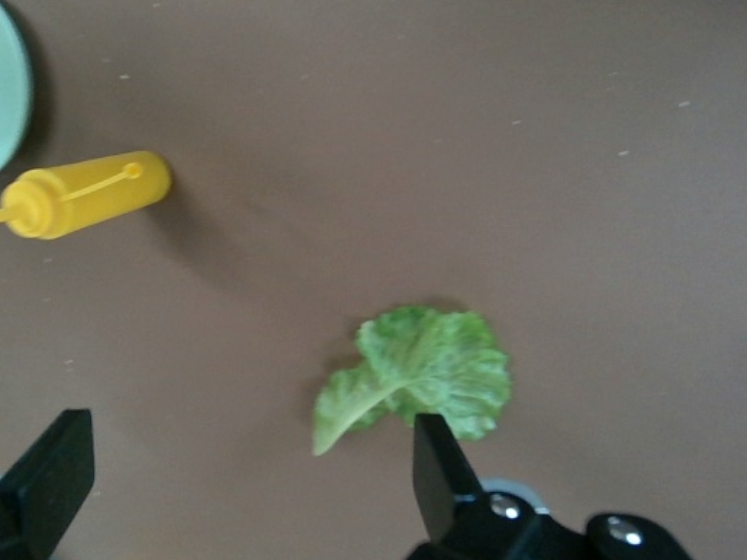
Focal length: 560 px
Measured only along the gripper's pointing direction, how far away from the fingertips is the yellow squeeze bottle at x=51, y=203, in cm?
20.2 cm
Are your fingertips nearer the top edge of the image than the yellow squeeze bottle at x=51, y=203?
no
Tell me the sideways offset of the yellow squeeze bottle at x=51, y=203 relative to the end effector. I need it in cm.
left by 14.3 cm
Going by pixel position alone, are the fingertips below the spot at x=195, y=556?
no
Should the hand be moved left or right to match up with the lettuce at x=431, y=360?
right
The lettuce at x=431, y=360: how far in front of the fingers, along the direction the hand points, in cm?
25.9 cm
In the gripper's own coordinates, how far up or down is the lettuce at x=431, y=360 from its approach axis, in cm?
down by 7.8 cm
